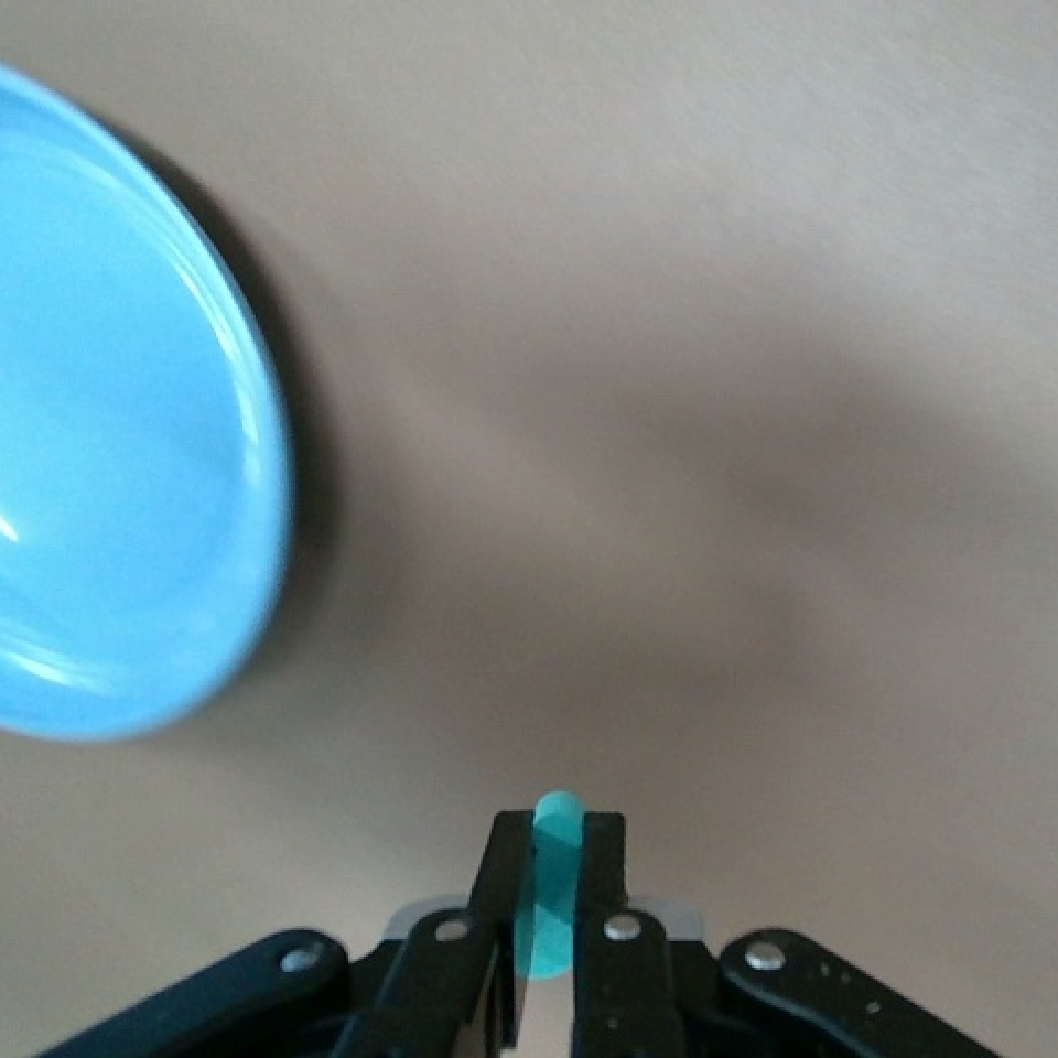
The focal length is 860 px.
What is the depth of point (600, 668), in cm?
25.6
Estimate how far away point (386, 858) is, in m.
0.297
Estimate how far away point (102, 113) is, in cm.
23.5
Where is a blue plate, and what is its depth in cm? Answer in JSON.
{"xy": [98, 512], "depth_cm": 27.1}
